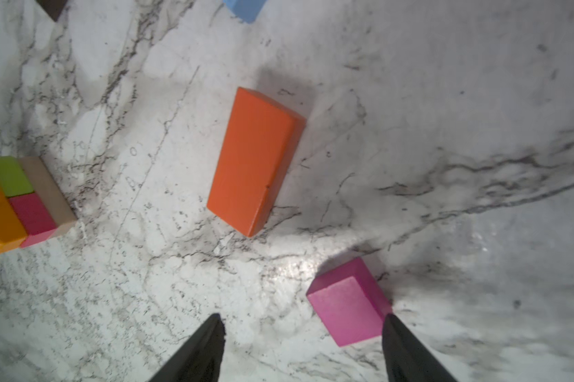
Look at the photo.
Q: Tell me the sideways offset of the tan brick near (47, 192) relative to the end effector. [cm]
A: 20.5 centimetres to the left
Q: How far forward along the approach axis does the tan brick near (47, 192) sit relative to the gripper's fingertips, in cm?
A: approximately 10.7 centimetres
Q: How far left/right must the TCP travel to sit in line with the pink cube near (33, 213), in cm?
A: 20.2 centimetres to the left
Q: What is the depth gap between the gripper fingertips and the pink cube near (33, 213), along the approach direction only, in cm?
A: approximately 9.0 centimetres
